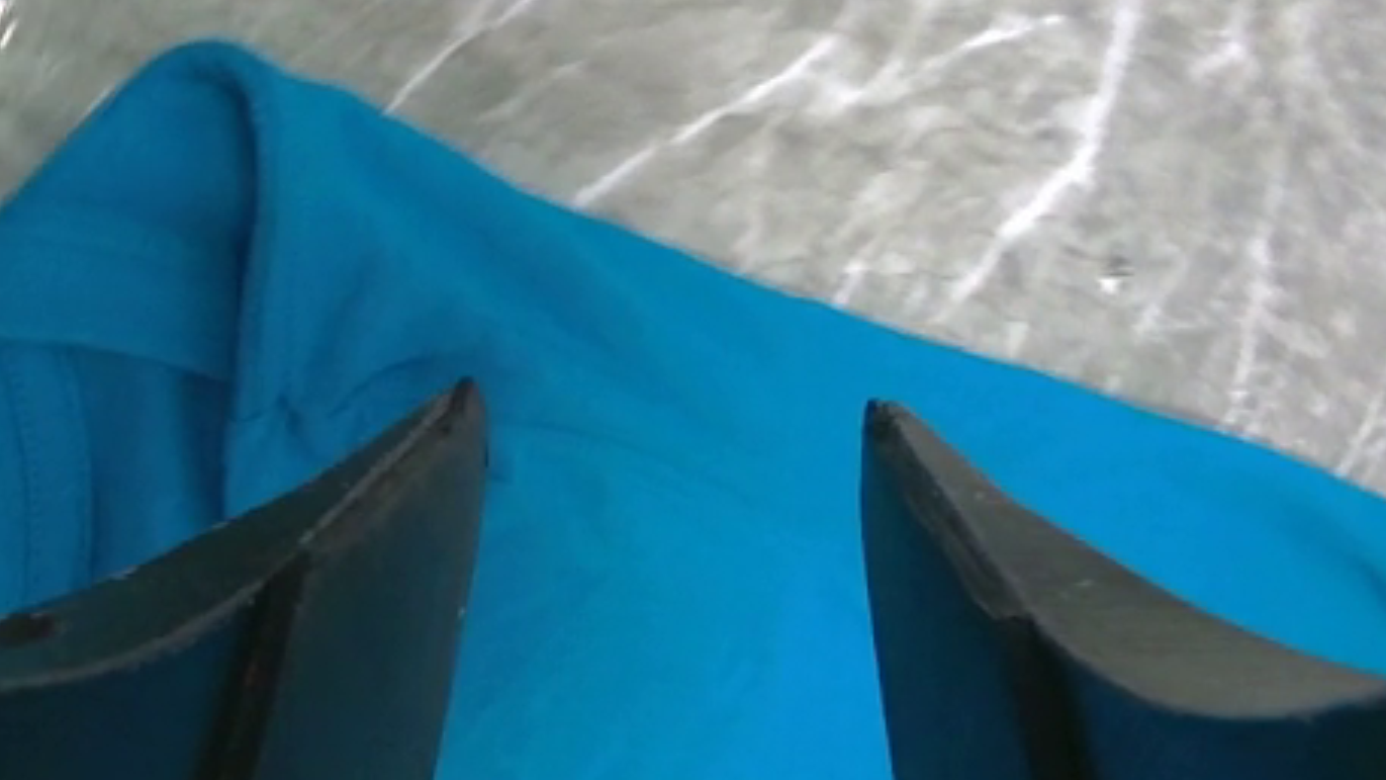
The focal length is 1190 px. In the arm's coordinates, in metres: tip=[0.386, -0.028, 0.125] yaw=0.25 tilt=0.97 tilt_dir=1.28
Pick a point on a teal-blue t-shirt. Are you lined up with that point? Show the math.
Teal-blue t-shirt: pixel (247, 265)
Where the gripper would land if lowered straight down: (369, 327)
Offset right in the picture ≈ -0.023 m
Offset up in the picture ≈ 0.013 m
Picture right, in the arm's axes = (cos(yaw), sin(yaw)) = (cos(0.25), sin(0.25)) = (0.969, 0.247)
Picture up, in the arm's axes = (-sin(yaw), cos(yaw)) = (-0.247, 0.969)
Move = offset right × picture right + offset up × picture up = -0.023 × (0.969, 0.247) + 0.013 × (-0.247, 0.969) = (-0.025, 0.007) m
Target = tip + move = (0.386, -0.028) + (-0.025, 0.007) = (0.361, -0.021) m
Distance to move = √((-0.025)² + 0.007²) = 0.026 m
Lined up (within 0.02 m)? 0.026 ≥ 0.02, so no
